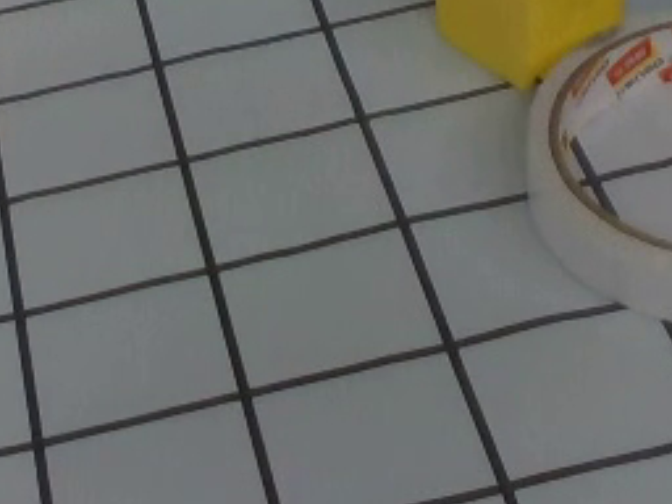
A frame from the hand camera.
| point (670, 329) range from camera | 38.4 cm. |
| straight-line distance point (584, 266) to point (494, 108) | 6.9 cm. |
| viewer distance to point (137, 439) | 37.4 cm. |
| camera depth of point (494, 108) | 44.4 cm. |
